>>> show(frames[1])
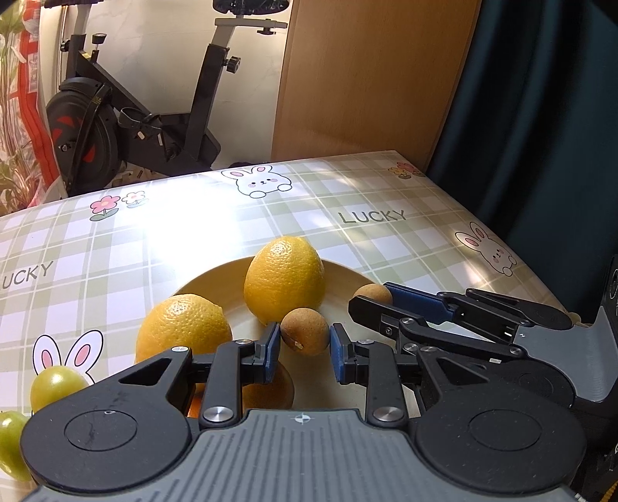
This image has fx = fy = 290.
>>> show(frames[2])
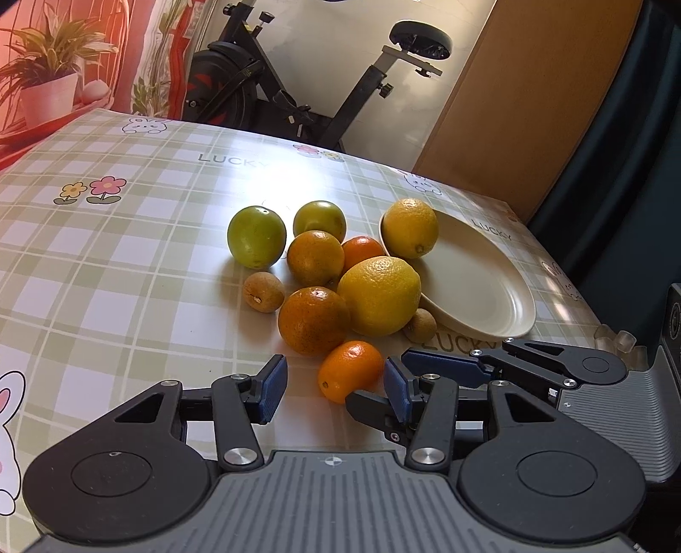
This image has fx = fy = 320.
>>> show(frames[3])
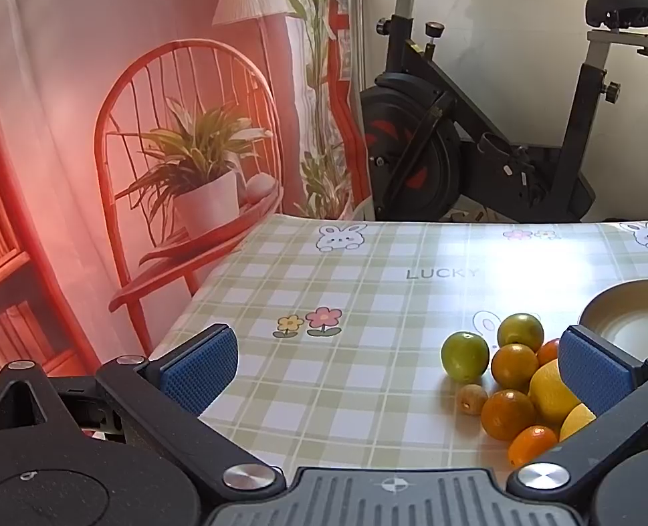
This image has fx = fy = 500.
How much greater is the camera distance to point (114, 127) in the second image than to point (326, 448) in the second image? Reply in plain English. My estimate is 17.8 centimetres.
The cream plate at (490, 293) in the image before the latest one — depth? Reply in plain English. Close to 32.2 centimetres.
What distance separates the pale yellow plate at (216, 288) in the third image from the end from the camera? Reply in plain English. Its depth is about 20.3 centimetres.
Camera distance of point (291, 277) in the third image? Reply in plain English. Roughly 65.3 centimetres from the viewpoint.
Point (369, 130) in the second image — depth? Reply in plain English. Estimated at 131.4 centimetres.
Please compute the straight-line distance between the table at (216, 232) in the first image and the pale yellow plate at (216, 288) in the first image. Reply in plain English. 8.7 centimetres
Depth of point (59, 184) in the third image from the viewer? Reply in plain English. It's about 62.3 centimetres away.
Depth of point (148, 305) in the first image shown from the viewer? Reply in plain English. 20.3 centimetres from the camera.
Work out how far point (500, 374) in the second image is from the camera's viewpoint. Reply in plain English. I'd estimate 15.8 centimetres.
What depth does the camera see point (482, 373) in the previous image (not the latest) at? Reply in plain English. I'd estimate 16.2 centimetres.
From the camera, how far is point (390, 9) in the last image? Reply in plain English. The camera is 153.1 centimetres from point (390, 9) in the last image.
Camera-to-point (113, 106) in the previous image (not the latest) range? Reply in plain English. That's 52.3 centimetres.
